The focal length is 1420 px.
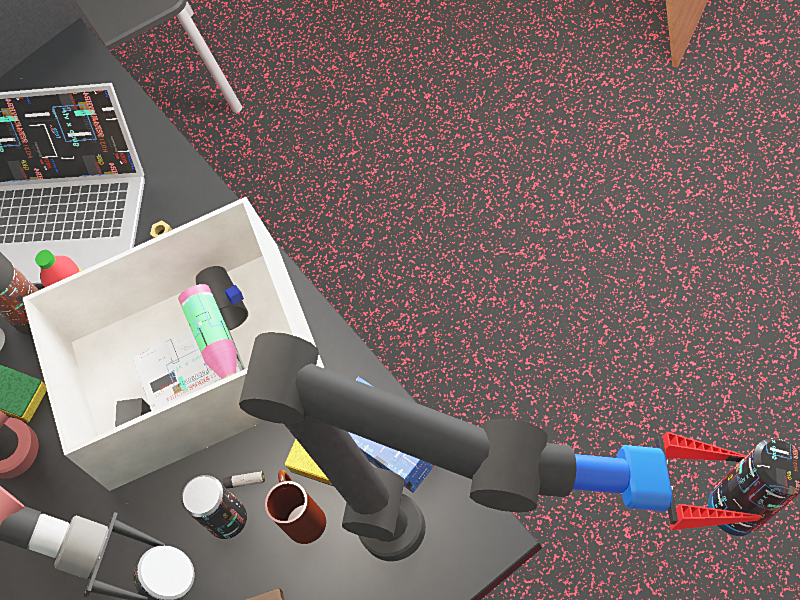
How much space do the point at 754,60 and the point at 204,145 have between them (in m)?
1.426

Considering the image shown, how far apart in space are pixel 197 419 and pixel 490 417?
1.137 metres

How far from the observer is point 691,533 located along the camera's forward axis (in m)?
3.001

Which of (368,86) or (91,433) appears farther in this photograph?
(368,86)

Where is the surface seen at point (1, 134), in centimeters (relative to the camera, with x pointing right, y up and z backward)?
(-71.7, 29.8, -255.0)

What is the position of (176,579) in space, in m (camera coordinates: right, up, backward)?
(-0.327, -0.409, -2.074)

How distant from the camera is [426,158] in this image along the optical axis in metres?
3.575

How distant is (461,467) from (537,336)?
1.719 meters

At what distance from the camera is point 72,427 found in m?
2.237

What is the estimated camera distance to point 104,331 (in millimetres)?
2445

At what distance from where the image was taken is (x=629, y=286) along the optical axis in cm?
328.9

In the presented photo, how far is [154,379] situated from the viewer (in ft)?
7.556

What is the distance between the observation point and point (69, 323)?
240.2 cm

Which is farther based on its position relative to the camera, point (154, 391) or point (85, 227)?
point (85, 227)

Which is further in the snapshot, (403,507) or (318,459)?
(403,507)

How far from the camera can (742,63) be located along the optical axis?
3.487m

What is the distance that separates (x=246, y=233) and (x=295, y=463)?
1.338 feet
